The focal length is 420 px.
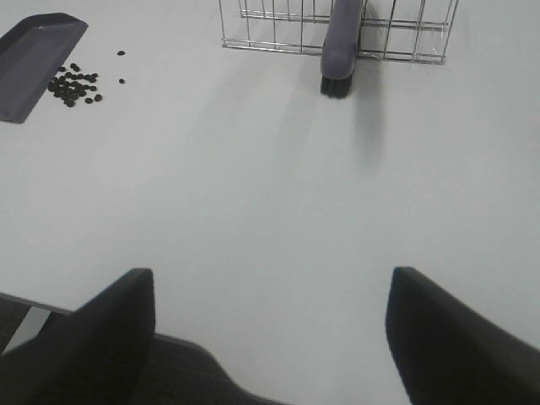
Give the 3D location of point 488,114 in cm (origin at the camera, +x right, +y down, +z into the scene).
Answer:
(24.7, -8.3, 48.2)

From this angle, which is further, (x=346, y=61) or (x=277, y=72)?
(x=277, y=72)

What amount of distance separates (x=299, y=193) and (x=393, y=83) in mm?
207

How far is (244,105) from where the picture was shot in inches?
20.29

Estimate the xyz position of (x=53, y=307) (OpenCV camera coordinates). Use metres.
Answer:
(-0.187, 0.103, 0.368)

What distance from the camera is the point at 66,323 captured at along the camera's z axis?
86mm

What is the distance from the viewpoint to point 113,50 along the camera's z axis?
60.2 cm

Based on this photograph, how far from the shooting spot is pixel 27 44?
2.035 feet

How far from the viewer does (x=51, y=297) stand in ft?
1.23

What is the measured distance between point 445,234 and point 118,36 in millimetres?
520

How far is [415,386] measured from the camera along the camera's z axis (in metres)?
0.10

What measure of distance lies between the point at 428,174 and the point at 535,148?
0.392ft

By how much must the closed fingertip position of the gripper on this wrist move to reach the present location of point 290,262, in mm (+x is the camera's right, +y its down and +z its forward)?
(18, 36, 259)

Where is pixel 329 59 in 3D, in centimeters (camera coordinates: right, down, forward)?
(4.8, -10.4, 34.2)

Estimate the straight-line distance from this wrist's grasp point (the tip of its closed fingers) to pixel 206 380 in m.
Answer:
0.24

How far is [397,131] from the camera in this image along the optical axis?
47.4 centimetres

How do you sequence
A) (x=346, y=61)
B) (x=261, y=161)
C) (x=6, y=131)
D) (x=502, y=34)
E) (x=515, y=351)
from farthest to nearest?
(x=502, y=34) > (x=6, y=131) > (x=261, y=161) > (x=346, y=61) > (x=515, y=351)

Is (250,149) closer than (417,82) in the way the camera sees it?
Yes

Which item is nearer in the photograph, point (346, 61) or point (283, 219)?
point (346, 61)

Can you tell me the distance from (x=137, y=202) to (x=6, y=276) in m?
0.13

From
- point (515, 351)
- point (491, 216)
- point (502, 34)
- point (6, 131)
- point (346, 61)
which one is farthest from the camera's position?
point (502, 34)

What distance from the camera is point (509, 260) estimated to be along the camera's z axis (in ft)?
1.21

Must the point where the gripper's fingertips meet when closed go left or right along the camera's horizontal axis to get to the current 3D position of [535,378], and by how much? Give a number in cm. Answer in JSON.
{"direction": "right", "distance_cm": 4.2}

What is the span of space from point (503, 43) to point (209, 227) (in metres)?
0.46

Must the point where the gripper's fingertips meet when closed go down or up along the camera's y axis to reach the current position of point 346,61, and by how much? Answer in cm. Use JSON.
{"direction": "up", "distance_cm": 13.3}

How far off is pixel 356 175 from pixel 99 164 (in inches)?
10.98

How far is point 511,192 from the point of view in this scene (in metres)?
0.41
